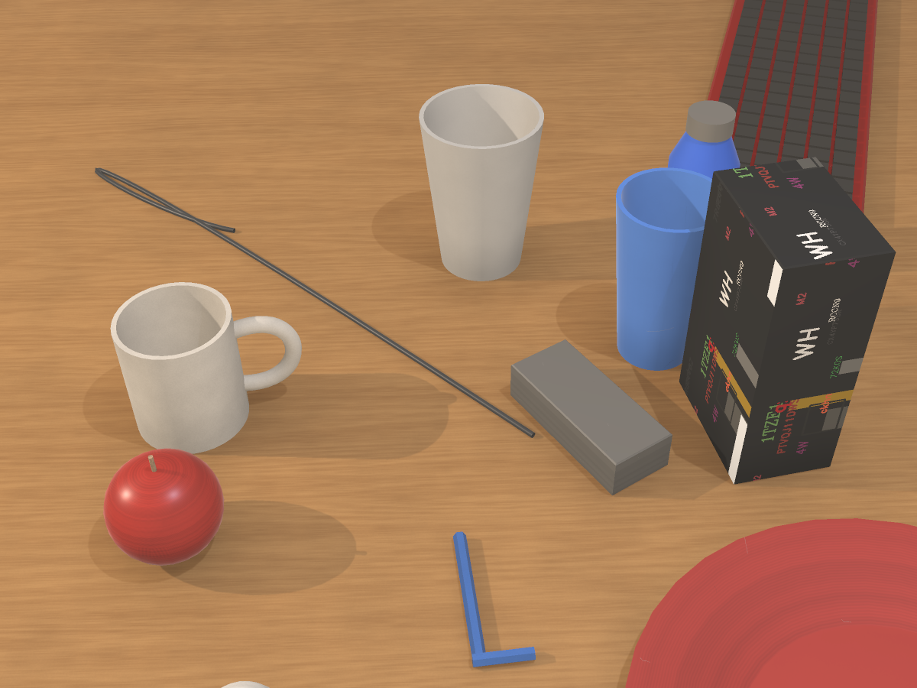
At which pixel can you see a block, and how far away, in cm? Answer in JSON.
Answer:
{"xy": [590, 417], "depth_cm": 65.2}

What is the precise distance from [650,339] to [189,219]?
14.15 inches

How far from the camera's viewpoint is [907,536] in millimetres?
594

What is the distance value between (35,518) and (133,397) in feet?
0.280

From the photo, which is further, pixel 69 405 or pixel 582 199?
pixel 582 199

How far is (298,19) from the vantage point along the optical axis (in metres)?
1.089

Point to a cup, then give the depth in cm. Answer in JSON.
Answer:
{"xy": [481, 176], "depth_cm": 71.9}

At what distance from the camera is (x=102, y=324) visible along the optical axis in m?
0.759

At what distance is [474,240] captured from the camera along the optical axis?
0.760 meters

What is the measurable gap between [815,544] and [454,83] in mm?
554

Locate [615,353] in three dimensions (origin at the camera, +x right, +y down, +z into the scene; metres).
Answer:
(0.101, 0.006, 0.732)

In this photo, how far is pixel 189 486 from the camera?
583mm

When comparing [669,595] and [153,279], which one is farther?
[153,279]

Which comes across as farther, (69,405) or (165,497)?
(69,405)

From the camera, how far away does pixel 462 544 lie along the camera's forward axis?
611 millimetres

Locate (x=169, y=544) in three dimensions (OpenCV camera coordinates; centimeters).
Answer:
(-14.7, 10.2, 57.9)

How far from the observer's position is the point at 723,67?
981 mm

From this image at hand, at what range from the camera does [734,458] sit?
640 millimetres

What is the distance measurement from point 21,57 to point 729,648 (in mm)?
826
